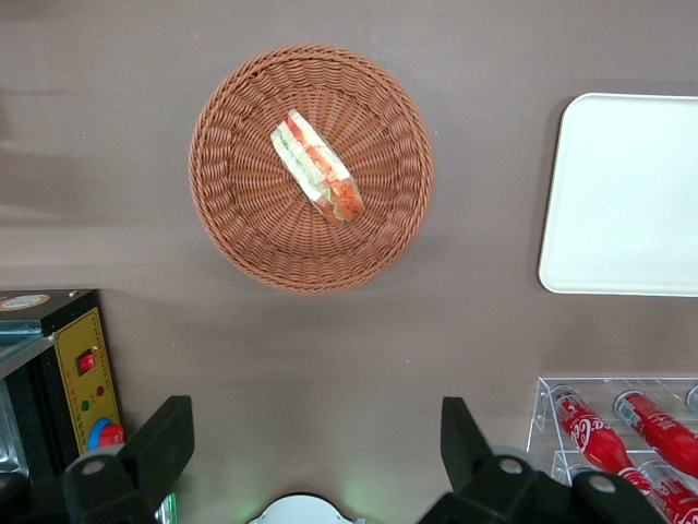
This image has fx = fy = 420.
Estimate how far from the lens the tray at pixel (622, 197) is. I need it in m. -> Around 0.568 m.
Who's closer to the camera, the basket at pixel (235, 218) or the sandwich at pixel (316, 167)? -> The sandwich.
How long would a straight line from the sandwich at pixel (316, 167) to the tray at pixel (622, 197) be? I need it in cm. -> Around 42.0 cm.
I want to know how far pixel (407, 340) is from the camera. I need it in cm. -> Around 62.5 cm.
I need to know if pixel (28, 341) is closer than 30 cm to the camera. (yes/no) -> No.
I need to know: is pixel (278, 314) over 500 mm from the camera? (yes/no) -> Yes.
